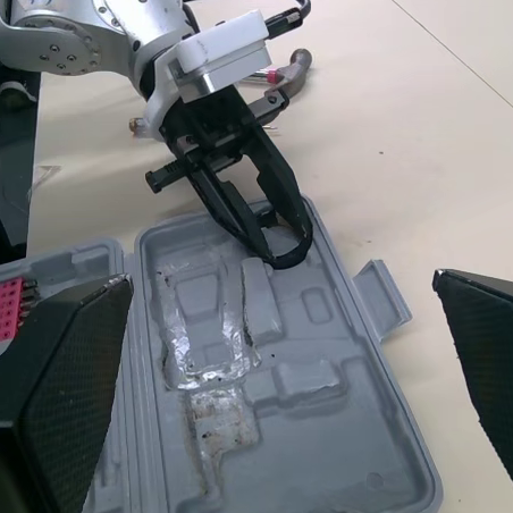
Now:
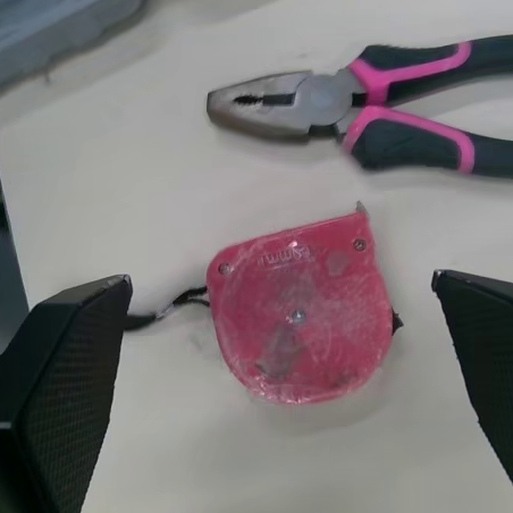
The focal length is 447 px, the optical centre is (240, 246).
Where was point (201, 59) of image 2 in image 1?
out of view
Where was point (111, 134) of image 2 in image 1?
out of view
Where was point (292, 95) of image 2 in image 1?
out of view
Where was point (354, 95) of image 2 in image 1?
out of view
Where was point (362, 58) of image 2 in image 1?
out of view
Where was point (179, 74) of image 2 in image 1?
out of view
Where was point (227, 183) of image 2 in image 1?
out of view
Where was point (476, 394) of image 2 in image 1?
on the gripper
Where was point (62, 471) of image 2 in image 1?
on the gripper
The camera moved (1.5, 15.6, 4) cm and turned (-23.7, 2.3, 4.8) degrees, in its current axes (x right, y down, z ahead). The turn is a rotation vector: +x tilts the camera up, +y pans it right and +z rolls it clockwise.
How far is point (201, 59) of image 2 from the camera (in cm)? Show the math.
In image 1: out of view, so can't triangulate
Estimated depth ≈ 18.3 cm
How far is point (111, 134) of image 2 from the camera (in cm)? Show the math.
In image 1: out of view, so can't triangulate
Estimated depth ≈ 18.0 cm
